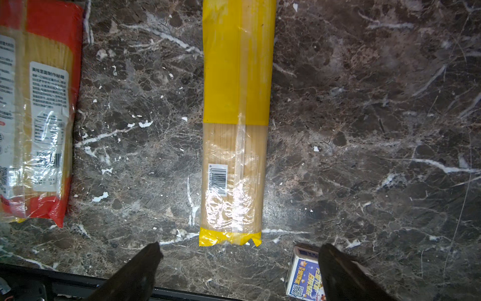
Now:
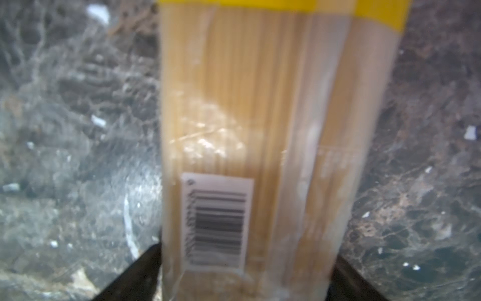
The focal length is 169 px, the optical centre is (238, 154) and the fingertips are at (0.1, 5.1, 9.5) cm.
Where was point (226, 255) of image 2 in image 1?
[221, 189]
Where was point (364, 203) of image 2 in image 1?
[279, 178]
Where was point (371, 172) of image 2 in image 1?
[279, 165]
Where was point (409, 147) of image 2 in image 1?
[292, 155]
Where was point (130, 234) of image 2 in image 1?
[188, 191]
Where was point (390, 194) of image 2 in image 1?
[289, 174]
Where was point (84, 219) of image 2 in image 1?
[173, 185]
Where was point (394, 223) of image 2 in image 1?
[294, 187]
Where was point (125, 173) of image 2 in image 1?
[188, 167]
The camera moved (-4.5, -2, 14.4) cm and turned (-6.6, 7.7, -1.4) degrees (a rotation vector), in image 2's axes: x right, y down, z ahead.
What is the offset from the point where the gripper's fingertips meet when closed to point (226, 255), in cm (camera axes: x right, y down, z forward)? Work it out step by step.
In image 1: (221, 189)
Lens distortion: small
Without the rotation = (221, 189) rotated by (6.6, -7.7, 1.4) degrees = (197, 169)
Disparity in y = 169 - 255 = -86 px
Pixels from centre = 169 - 154 = 15 px
Depth = (focal length * move down - pixels from centre * move ahead) / disparity = (169 * (-2) - 15 * 14.4) / (-86) = (-338 - 216) / (-86) = -554 / (-86) = 6.4 cm
Right of the camera ≈ -0.4 cm
Down from the camera ≈ 3.6 cm
From the fingertips = (right, down, depth) - fingertips = (-0.4, 3.6, 6.4) - (0.1, 5.1, 9.5) = (-0.5, -1.5, -3.1) cm
Is that point where the fingertips would close? no
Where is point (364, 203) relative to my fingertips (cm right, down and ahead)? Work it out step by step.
In image 1: (279, 178)
Lens distortion: small
Without the rotation = (279, 178) rotated by (6.6, -7.7, 1.4) degrees = (255, 159)
Disparity in x = 255 - 364 = -109 px
Pixels from centre = 255 - 238 = 17 px
Depth = (focal length * move right - pixels from centre * move ahead) / disparity = (169 * (-4.5) - 17 * 14.4) / (-109) = (-760.5 - 244.8) / (-109) = -1005.3 / (-109) = 9.2 cm
Right of the camera ≈ 6.9 cm
Down from the camera ≈ 2.4 cm
From the fingertips = (right, down, depth) - fingertips = (6.9, 2.4, 9.2) - (0.1, 5.1, 9.5) = (6.8, -2.7, -0.3) cm
Is that point where the fingertips would close? no
